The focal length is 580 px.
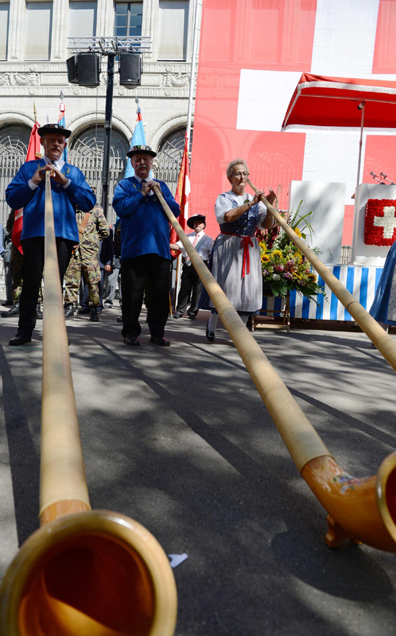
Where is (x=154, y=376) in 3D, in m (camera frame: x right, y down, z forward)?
(-0.32, 0.43, 4.23)

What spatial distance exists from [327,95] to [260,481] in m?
6.61

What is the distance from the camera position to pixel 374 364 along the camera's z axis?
5297mm

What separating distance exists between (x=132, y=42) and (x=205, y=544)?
2178 cm

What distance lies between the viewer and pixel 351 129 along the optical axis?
9.30 metres

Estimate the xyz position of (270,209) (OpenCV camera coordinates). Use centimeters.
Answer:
(56, -83, 442)

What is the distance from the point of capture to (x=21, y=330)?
514cm

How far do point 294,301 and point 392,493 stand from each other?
6634 millimetres

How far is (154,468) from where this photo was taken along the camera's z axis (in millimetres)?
2455

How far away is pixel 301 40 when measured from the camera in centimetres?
1145

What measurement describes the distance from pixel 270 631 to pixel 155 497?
811 millimetres

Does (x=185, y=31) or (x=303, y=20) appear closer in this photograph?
(x=303, y=20)

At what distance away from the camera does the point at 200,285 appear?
9.61 m

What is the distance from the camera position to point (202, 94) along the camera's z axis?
1160cm

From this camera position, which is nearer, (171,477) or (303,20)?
(171,477)

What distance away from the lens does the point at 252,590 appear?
1.61m

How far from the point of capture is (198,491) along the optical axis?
2.25 meters

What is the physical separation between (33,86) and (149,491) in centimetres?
2248

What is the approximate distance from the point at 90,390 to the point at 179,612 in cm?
230

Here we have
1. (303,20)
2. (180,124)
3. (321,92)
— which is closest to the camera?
(321,92)

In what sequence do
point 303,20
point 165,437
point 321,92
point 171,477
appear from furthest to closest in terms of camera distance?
point 303,20 > point 321,92 > point 165,437 > point 171,477

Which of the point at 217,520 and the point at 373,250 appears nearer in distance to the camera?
the point at 217,520

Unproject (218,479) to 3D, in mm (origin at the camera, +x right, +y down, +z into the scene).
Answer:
(85, 663, 2363)
